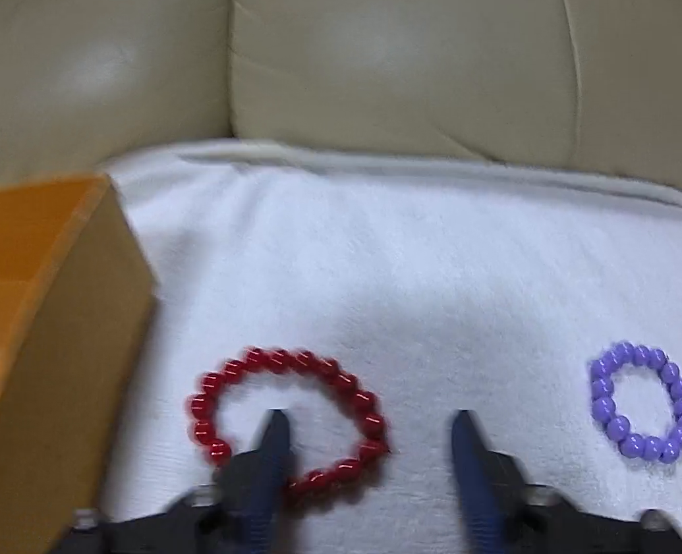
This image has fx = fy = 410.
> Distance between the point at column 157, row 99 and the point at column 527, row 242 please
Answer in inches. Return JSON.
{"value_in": 10.7}
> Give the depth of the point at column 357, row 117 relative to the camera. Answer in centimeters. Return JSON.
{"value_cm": 25.6}
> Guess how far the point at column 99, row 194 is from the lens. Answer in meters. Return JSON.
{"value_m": 0.118}
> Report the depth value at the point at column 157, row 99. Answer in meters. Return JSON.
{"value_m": 0.263}
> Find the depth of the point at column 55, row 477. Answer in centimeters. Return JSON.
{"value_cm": 8.7}
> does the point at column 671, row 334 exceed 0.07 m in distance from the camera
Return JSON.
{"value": true}
